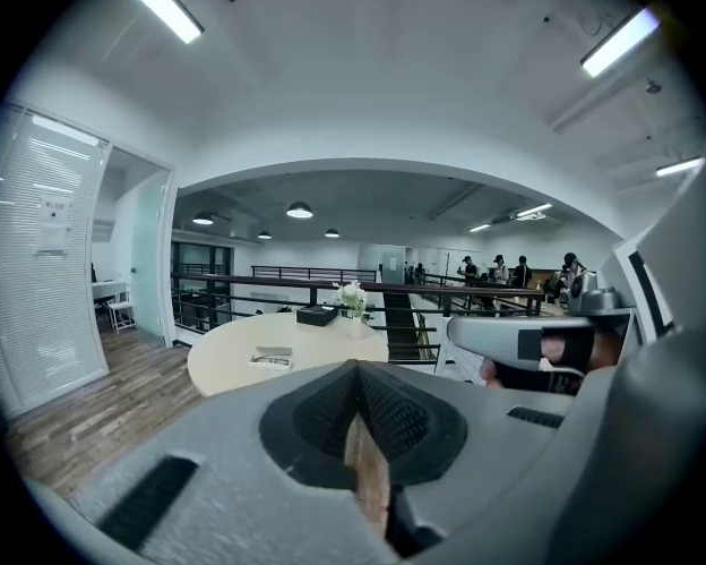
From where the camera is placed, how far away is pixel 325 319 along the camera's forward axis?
1.071 m

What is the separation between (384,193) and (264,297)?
6.160 meters

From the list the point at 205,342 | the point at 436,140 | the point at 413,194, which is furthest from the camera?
the point at 413,194

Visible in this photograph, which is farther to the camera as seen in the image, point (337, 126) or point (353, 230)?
point (353, 230)

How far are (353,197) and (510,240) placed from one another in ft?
20.464

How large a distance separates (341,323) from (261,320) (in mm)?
529

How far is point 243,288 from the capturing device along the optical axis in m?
6.622

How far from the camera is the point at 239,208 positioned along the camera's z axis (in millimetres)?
4812

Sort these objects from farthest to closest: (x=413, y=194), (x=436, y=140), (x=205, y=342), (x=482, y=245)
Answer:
(x=482, y=245)
(x=413, y=194)
(x=436, y=140)
(x=205, y=342)

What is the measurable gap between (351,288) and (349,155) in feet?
4.111

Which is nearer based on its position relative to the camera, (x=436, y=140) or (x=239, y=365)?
(x=239, y=365)

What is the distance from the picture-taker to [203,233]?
4188 millimetres

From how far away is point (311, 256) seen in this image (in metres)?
6.947

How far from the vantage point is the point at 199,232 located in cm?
409.0

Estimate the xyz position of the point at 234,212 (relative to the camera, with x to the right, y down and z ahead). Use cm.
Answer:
(-344.7, -201.7, 420.4)

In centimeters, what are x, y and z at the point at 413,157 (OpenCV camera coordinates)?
(54.2, -112.0, 128.0)

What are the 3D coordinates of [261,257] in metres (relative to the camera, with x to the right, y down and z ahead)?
(-3.975, -1.070, 6.943)

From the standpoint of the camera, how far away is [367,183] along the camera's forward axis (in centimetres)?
411.7

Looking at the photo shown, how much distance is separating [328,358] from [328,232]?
569.1 centimetres

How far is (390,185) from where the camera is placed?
4.108 meters

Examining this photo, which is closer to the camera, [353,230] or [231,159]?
[231,159]

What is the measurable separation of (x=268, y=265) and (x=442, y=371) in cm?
736.4

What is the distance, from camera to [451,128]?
119.7cm
